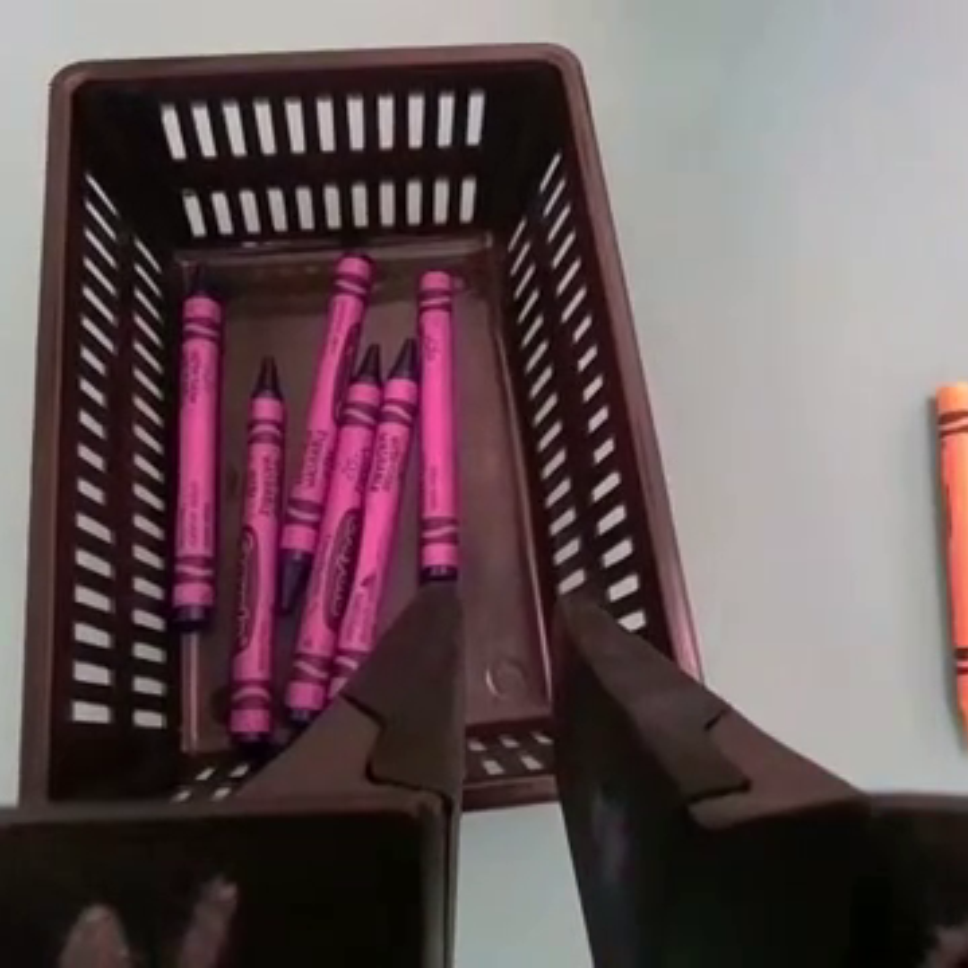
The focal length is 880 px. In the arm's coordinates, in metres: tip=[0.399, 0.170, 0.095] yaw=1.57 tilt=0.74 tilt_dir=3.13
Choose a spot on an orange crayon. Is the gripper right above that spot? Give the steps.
Orange crayon: pixel (961, 418)
Spot straight below the gripper: (478, 723)
Gap right in the image ≈ 0.124 m
Gap up in the image ≈ 0.076 m
Image right, in the arm's axes = (cos(yaw), sin(yaw)) = (cos(1.57), sin(1.57)) = (0.001, 1.000)
Image up, in the arm's axes = (-sin(yaw), cos(yaw)) = (-1.000, 0.001)
Move = gap right * image right + gap up * image up = 0.124 * (0.001, 1.000) + 0.076 * (-1.000, 0.001) = (-0.076, 0.124) m
Goal = tip + move = (0.399, 0.170) + (-0.076, 0.124) = (0.323, 0.294) m
Length of the move = sqrt((-0.076)^2 + 0.124^2) = 0.145 m
Lined up (within 0.02 m)? 0.145 >= 0.02, so no
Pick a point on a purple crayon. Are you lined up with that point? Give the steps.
Purple crayon: pixel (302, 514)
Spot straight below the gripper: (478, 723)
Gap right in the image ≈ -0.040 m
Gap up in the image ≈ 0.045 m
Image right, in the arm's axes = (cos(yaw), sin(yaw)) = (cos(1.57), sin(1.57)) = (0.001, 1.000)
Image up, in the arm's axes = (-sin(yaw), cos(yaw)) = (-1.000, 0.001)
Move = gap right * image right + gap up * image up = -0.040 * (0.001, 1.000) + 0.045 * (-1.000, 0.001) = (-0.045, -0.040) m
Goal = tip + move = (0.399, 0.170) + (-0.045, -0.040) = (0.354, 0.130) m
Length of the move = sqrt((-0.045)^2 + (-0.040)^2) = 0.060 m
Lined up (within 0.02 m)? 0.060 >= 0.02, so no
